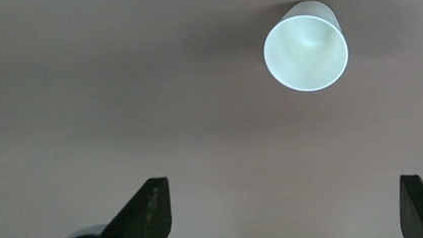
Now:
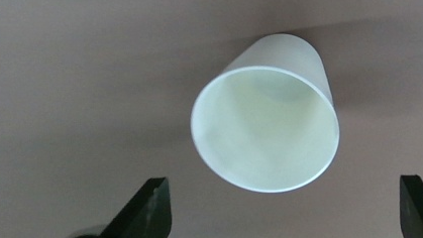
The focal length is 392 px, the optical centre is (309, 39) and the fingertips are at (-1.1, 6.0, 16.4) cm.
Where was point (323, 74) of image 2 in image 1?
[340, 25]
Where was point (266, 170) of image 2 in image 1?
[301, 80]
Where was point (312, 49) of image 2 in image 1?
[332, 11]
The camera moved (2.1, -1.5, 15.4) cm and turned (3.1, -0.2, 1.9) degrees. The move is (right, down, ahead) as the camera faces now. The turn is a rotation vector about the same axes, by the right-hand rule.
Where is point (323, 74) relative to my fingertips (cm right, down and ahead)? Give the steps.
Match in image 1: (340, 25)
Lens distortion: small
Corrected for the turn = (340, 25) rotated by (-3.1, 0.2, -1.9) degrees = (341, 45)
Parallax in y = 45 - 74 = -29 px
Pixels from centre = 45 - 39 = 6 px
Depth = (focal length * move down - pixels from centre * move ahead) / parallax = (392 * (-1.5) - 6 * 15.4) / (-29) = (-588 - 92.4) / (-29) = -680.4 / (-29) = 23.5 cm
Right of the camera = (x - centre x) * depth / focal length = (323 - 309) * 23.5 / 392 = 0.8 cm
Down from the camera = (y - centre y) * depth / focal length = (74 - 39) * 23.5 / 392 = 2.1 cm
From the fingertips = (right, down, depth) - fingertips = (0.8, 2.1, 23.5) - (-1.1, 6.0, 16.4) = (1.9, -3.9, 7.1) cm
Between the fingers? no
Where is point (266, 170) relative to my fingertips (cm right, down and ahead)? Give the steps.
Match in image 1: (301, 80)
Lens distortion: small
Corrected for the turn = (301, 80) rotated by (-3.1, 0.2, -1.9) degrees = (304, 102)
Parallax in y = 102 - 170 = -68 px
Pixels from centre = 102 - 39 = 63 px
Depth = (focal length * move down - pixels from centre * move ahead) / parallax = (392 * (-1.5) - 63 * 15.4) / (-68) = (-588 - 970.2) / (-68) = -1558.2 / (-68) = 22.9 cm
Right of the camera = (x - centre x) * depth / focal length = (266 - 309) * 22.9 / 392 = -2.5 cm
Down from the camera = (y - centre y) * depth / focal length = (170 - 39) * 22.9 / 392 = 7.7 cm
From the fingertips = (right, down, depth) - fingertips = (-2.5, 7.7, 22.9) - (-1.1, 6.0, 16.4) = (-1.4, 1.7, 6.5) cm
Between the fingers? no
